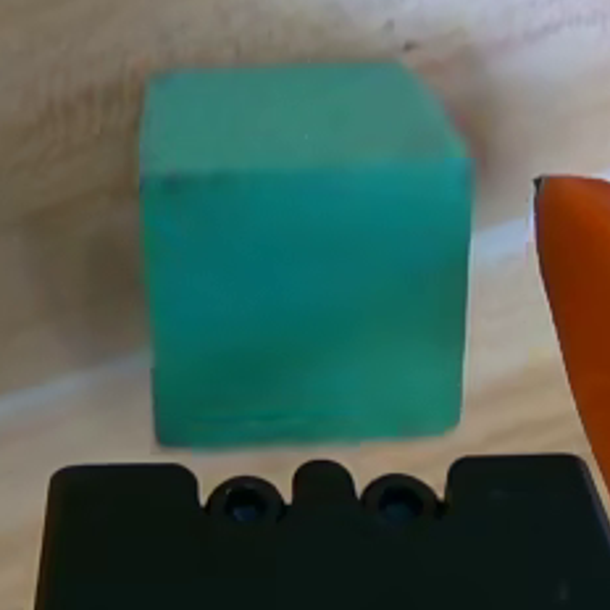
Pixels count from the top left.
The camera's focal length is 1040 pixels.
Measure the width of the green cube at (298, 251) from the image.
Answer:
3.9 cm
In this picture, how far from the camera is the green cube at (298, 251)?
Answer:
12.5 cm
